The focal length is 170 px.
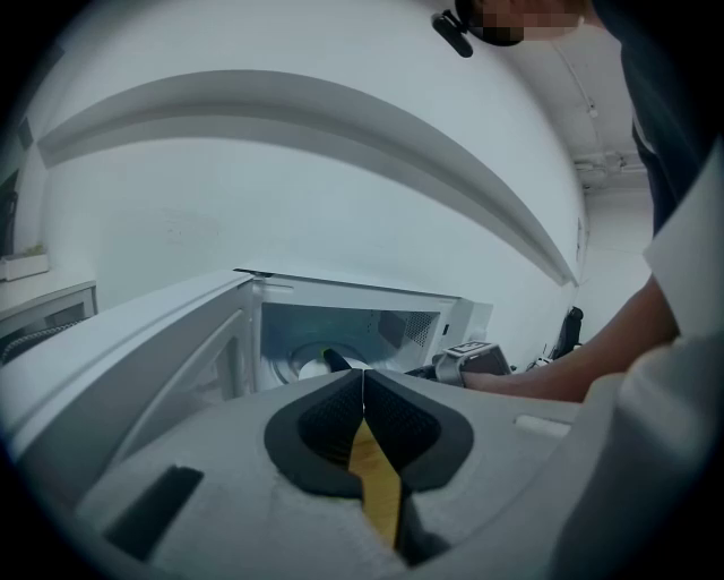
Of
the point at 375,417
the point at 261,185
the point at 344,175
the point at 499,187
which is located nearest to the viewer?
the point at 375,417

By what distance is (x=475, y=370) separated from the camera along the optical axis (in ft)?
0.616

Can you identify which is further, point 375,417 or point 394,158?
point 394,158

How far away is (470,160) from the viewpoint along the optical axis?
49.3cm

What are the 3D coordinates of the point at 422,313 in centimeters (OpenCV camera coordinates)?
(11.9, 5.2, 33.0)

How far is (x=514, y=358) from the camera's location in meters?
1.190

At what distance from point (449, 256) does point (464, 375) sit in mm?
640

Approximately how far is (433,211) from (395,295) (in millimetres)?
573

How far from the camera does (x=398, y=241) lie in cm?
61.2

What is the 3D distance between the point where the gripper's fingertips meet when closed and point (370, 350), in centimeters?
36.2

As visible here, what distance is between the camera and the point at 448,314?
30.1cm

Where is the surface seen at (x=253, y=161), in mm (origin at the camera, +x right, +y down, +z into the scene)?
(-341, -396, 409)

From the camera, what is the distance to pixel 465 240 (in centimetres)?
71.9

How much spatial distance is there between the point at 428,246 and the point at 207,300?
702 millimetres

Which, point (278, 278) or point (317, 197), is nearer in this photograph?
point (278, 278)

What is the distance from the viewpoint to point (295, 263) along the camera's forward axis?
515mm

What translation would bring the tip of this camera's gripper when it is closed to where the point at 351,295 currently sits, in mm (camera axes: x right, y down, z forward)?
(-22, -44, 92)

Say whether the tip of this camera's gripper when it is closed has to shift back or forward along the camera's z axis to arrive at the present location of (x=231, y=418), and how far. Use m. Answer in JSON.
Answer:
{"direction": "back", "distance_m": 0.062}

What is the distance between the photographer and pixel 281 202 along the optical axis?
465mm

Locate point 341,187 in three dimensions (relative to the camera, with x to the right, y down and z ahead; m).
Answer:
(-0.072, -0.329, 0.513)

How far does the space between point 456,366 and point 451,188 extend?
0.763 metres

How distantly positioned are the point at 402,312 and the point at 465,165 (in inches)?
25.62

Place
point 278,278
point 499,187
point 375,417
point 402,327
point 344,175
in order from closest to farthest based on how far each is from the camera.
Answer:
1. point 375,417
2. point 278,278
3. point 402,327
4. point 344,175
5. point 499,187

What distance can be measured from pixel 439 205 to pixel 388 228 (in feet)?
0.878

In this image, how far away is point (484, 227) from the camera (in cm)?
74.9

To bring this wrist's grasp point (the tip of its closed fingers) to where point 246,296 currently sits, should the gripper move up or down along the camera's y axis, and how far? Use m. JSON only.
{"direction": "up", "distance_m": 0.046}

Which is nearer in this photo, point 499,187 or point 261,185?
point 261,185
